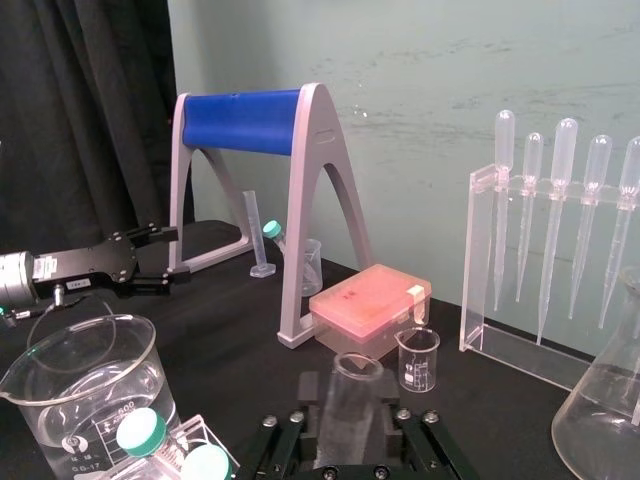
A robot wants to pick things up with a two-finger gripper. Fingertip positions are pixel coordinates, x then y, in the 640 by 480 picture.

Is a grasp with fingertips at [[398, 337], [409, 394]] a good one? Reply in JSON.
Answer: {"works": false, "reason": "blocked"}

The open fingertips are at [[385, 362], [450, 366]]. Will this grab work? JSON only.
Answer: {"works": true}

